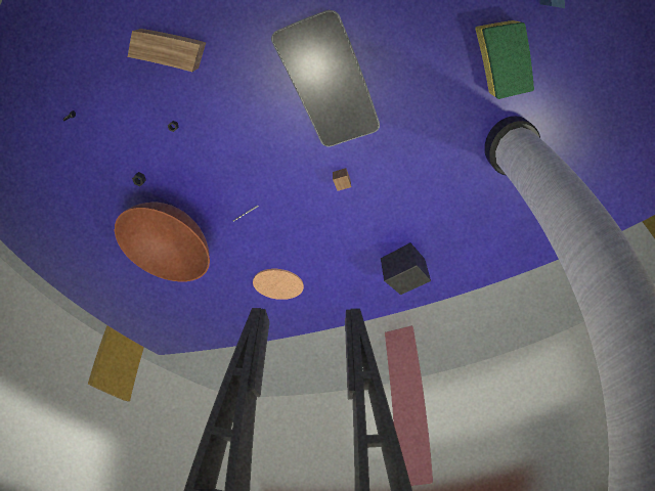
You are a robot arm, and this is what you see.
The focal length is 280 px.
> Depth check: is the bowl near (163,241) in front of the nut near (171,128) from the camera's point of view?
No
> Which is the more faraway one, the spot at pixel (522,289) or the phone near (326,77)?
The spot at pixel (522,289)
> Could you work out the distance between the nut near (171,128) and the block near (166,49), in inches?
Roughly 4.4 inches
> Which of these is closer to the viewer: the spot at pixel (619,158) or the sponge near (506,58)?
The sponge near (506,58)
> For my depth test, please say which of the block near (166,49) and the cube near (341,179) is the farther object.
The cube
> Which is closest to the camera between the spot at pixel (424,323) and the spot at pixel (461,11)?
The spot at pixel (461,11)
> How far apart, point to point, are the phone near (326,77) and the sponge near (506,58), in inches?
Roughly 8.2 inches
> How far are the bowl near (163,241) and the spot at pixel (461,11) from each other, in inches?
Roughly 22.7 inches
